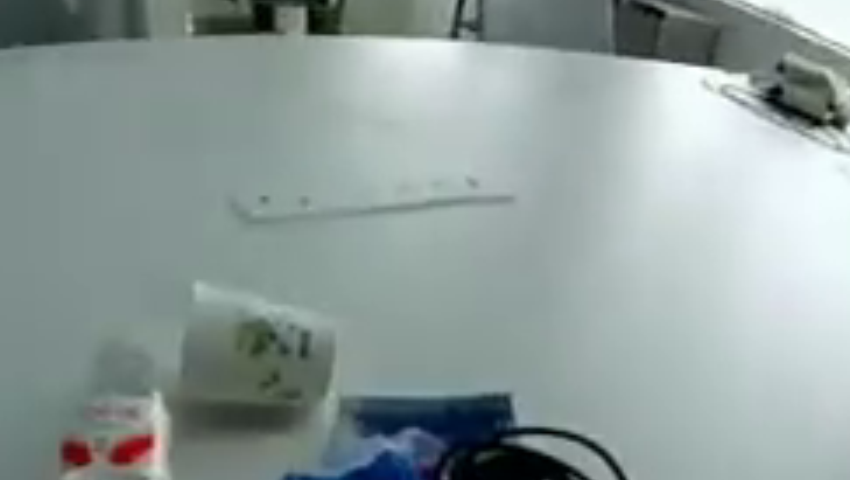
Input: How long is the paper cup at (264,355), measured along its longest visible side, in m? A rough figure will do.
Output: approx. 0.08 m
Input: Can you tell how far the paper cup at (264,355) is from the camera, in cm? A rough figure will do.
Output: approx. 39 cm
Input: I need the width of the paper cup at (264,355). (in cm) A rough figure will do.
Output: approx. 6 cm
